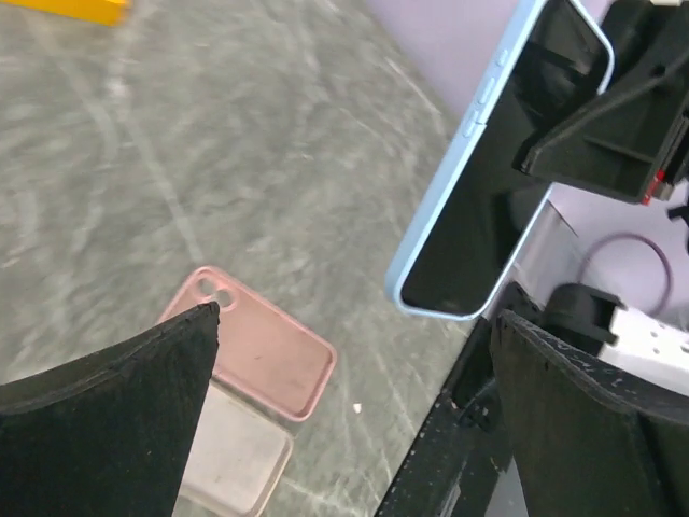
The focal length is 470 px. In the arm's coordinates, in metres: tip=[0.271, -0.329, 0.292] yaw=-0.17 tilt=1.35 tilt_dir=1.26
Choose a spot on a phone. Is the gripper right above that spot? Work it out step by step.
Phone: at (547, 74)
Spot straight below the gripper: (171, 402)
Offset right in the picture ≈ 0.068 m
Offset up in the picture ≈ 0.109 m
Picture right, in the arm's axes = (cos(yaw), sin(yaw)) = (cos(-0.17), sin(-0.17)) = (0.986, -0.169)
Picture up, in the arm's axes = (-sin(yaw), cos(yaw)) = (0.169, 0.986)
Move = offset right × picture right + offset up × picture up = 0.068 × (0.986, -0.169) + 0.109 × (0.169, 0.986) = (0.085, 0.096) m
New position = tip + move = (0.271, -0.329) + (0.085, 0.096) = (0.356, -0.233) m
Length of the move = √(0.085² + 0.096²) = 0.128 m
Lined up (within 0.02 m)? 0.128 ≥ 0.02, so no
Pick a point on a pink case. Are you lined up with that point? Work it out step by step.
Pink case: at (275, 360)
Spot straight below the gripper: (171, 402)
Offset right in the picture ≈ 0.079 m
Offset up in the picture ≈ 0.043 m
Picture right, in the arm's axes = (cos(yaw), sin(yaw)) = (cos(-0.17), sin(-0.17)) = (0.986, -0.169)
Picture up, in the arm's axes = (-sin(yaw), cos(yaw)) = (0.169, 0.986)
Move = offset right × picture right + offset up × picture up = 0.079 × (0.986, -0.169) + 0.043 × (0.169, 0.986) = (0.085, 0.029) m
New position = tip + move = (0.271, -0.329) + (0.085, 0.029) = (0.356, -0.300) m
Length of the move = √(0.085² + 0.029²) = 0.090 m
Lined up (within 0.02 m)? 0.090 ≥ 0.02, so no
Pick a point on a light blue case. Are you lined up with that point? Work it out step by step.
Light blue case: at (410, 248)
Spot straight below the gripper: (171, 402)
Offset right in the picture ≈ 0.039 m
Offset up in the picture ≈ 0.043 m
Picture right, in the arm's axes = (cos(yaw), sin(yaw)) = (cos(-0.17), sin(-0.17)) = (0.986, -0.169)
Picture up, in the arm's axes = (-sin(yaw), cos(yaw)) = (0.169, 0.986)
Move = offset right × picture right + offset up × picture up = 0.039 × (0.986, -0.169) + 0.043 × (0.169, 0.986) = (0.046, 0.036) m
New position = tip + move = (0.271, -0.329) + (0.046, 0.036) = (0.317, -0.293) m
Length of the move = √(0.046² + 0.036²) = 0.058 m
Lined up (within 0.02 m)? 0.058 ≥ 0.02, so no
